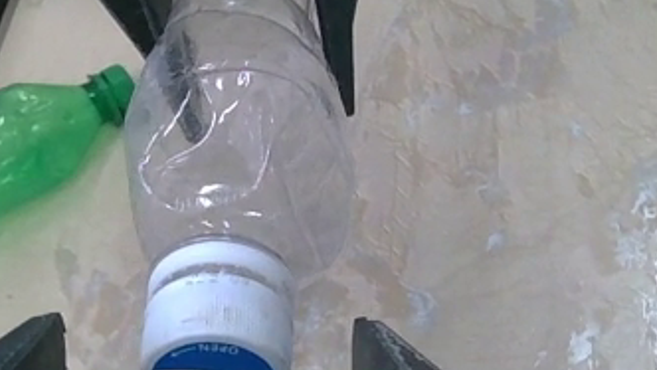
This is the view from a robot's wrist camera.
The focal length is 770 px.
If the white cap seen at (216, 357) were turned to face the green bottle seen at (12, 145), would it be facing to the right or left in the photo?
left
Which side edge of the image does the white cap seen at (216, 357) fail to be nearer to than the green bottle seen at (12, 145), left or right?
left
